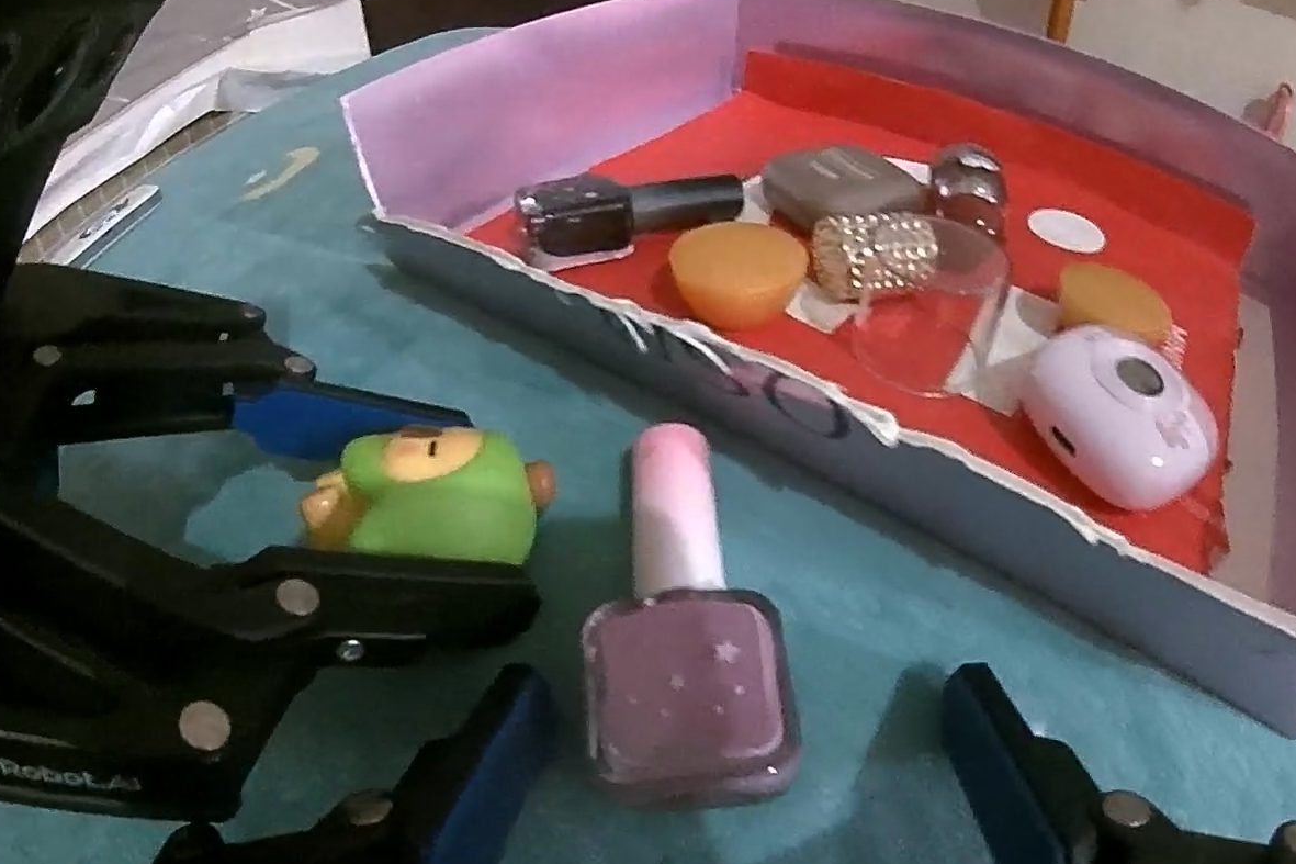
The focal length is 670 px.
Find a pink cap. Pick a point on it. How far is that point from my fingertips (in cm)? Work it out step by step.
Where the fingertips would meet: pixel (748, 684), depth ≈ 12.9 cm
Pink cap: pixel (675, 506), depth ≈ 12.7 cm
Forward = object depth - fingertip depth = 12.7 - 12.9 = -0.2 cm
Right of the fingertips ≈ -1.4 cm
Down from the fingertips ≈ -3.5 cm
Straight-line distance = √(forward² + right² + down²) = √((-0.2)² + (-1.4)² + (-3.5)²) = 3.8 cm
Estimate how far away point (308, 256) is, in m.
0.224
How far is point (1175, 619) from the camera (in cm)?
10.4
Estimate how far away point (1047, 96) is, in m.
0.230
